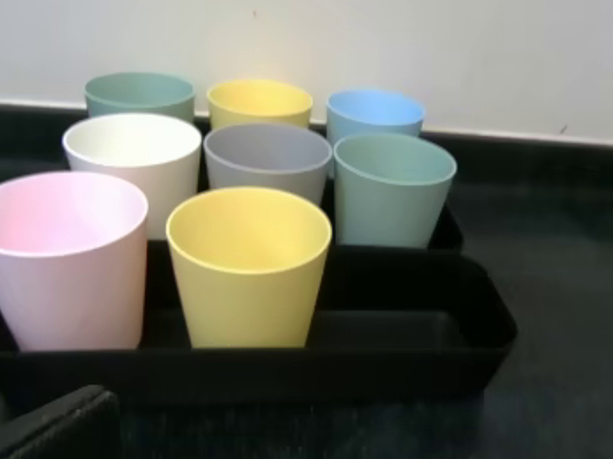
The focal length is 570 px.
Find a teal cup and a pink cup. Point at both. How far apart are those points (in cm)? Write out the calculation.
Teal cup: pixel (393, 188), depth: about 32.9 cm
Pink cup: pixel (59, 256), depth: about 22.5 cm
Offset in the image plane: about 14.3 cm
Depth offset = 32.9 - 22.5 = 10.4 cm
Total distance = sqrt(offset in the image plane^2 + depth offset^2) = sqrt(14.3^2 + 10.4^2) = 17.7 cm
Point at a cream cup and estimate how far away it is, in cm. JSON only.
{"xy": [131, 150], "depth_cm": 35.5}
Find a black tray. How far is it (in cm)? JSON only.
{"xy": [341, 362], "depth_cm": 27.3}
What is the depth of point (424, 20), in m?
0.464
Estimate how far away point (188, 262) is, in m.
0.239
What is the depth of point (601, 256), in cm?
46.6
